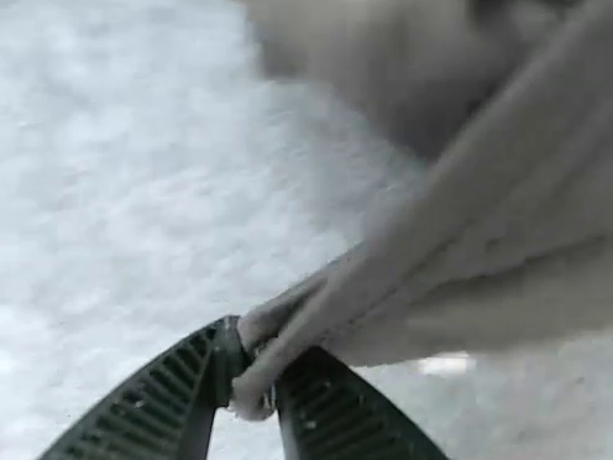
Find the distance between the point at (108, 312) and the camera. Approx. 17 centimeters
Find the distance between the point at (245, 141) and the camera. Approx. 14 centimeters
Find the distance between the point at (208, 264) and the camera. Approx. 16 centimeters
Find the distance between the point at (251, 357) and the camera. Approx. 12 centimeters
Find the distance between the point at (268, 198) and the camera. Approx. 15 centimeters
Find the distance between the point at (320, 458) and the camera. Approx. 9 centimeters
